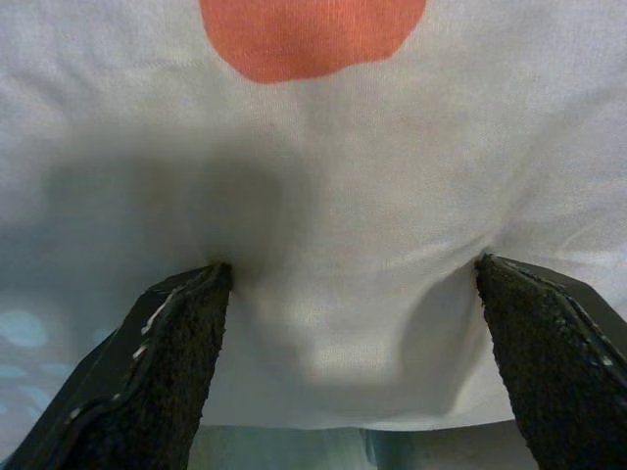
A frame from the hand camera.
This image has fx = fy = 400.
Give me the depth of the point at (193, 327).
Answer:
around 8.0 centimeters
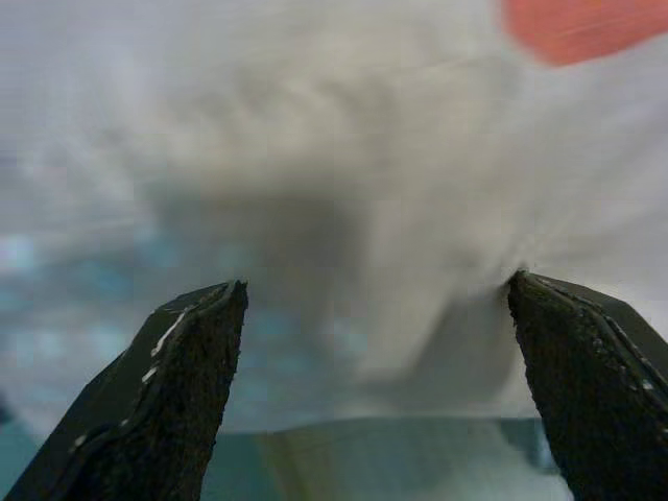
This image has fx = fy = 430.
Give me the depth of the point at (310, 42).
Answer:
around 8.0 centimeters
